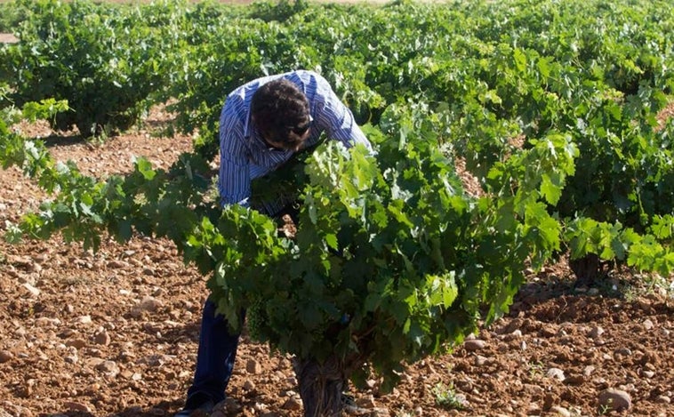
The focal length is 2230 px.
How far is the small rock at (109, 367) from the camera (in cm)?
1109.4
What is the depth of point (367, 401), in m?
10.117
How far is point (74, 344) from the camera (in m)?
11.828
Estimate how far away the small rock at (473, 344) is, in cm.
1156.2
